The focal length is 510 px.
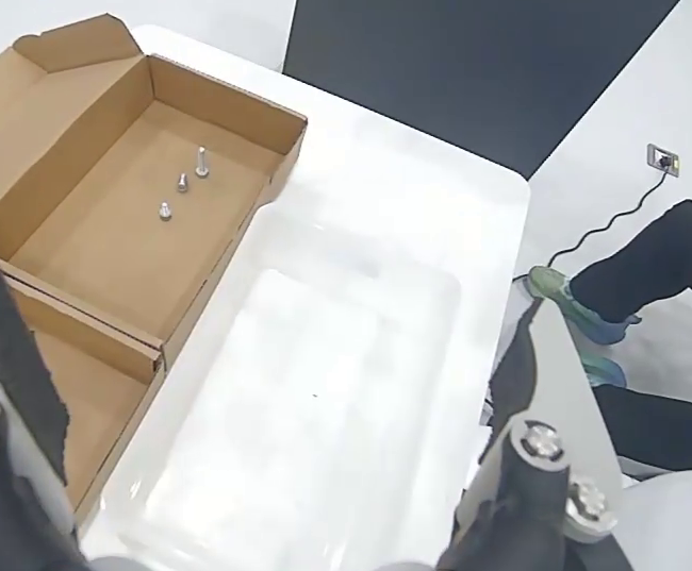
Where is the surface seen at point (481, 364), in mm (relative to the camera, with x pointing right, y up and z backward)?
(139, -81, -556)

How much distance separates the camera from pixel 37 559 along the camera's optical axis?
0.058 metres

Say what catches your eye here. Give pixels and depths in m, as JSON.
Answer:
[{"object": "dark cabinet", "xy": [447, 57], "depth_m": 1.234}]

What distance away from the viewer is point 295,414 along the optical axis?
0.476 meters

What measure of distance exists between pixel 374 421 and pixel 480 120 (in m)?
1.060

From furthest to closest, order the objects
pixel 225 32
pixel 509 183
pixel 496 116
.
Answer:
pixel 225 32
pixel 496 116
pixel 509 183

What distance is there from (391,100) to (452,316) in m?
0.965

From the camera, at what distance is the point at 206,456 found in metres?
0.434

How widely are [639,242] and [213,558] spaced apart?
1148 mm

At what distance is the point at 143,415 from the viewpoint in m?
0.411

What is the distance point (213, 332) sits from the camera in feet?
1.608

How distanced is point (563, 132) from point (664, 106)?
126.0 centimetres

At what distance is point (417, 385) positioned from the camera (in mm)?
525

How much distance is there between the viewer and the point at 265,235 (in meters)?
0.563

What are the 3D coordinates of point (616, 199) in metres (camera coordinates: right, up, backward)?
(0.906, 0.292, -1.851)

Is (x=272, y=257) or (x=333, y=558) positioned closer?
(x=333, y=558)

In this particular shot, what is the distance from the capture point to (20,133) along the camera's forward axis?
523 mm

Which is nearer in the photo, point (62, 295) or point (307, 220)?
point (62, 295)
